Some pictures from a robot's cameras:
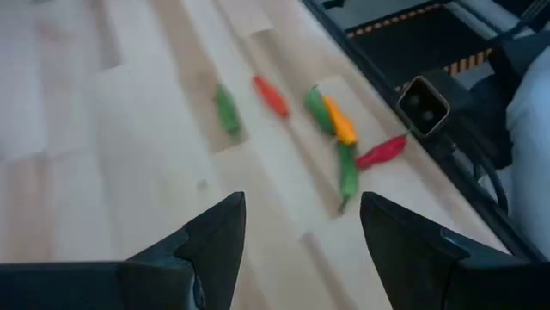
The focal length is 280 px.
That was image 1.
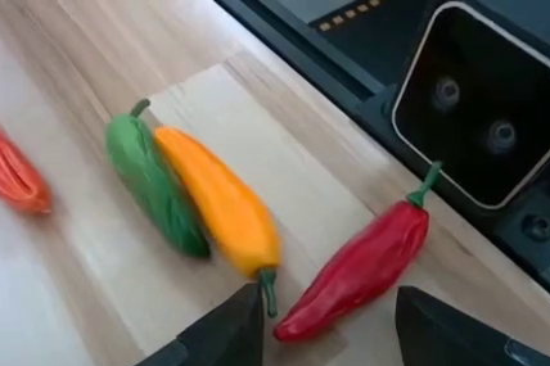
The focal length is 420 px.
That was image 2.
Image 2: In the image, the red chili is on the right.
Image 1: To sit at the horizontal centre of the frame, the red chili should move left.
